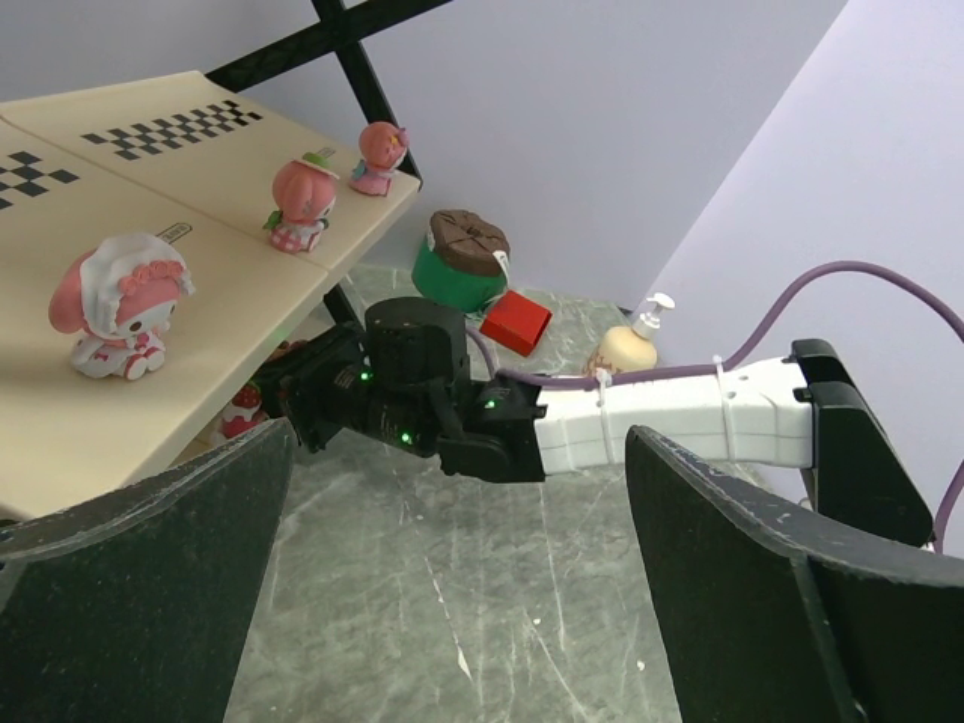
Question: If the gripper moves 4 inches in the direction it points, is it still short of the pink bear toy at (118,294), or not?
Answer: no

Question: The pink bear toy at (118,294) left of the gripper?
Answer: yes

